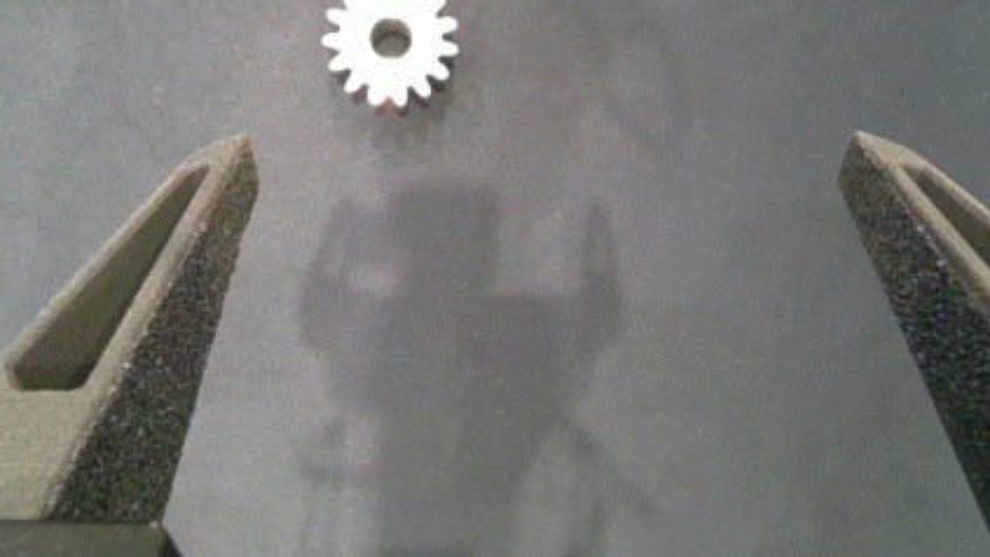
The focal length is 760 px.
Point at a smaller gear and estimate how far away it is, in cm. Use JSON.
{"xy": [387, 43], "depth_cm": 30.8}
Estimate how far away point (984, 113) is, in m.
0.338
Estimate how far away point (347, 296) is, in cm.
31.3
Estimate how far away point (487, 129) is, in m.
0.316
